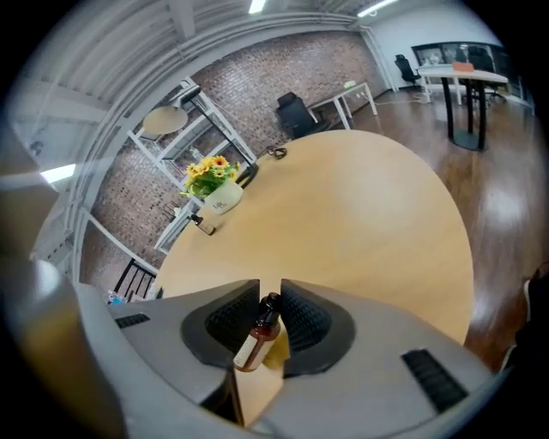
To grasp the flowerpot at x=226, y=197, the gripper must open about 0.073 m.
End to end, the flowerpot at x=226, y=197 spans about 0.122 m.
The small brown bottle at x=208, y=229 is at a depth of 0.361 m.
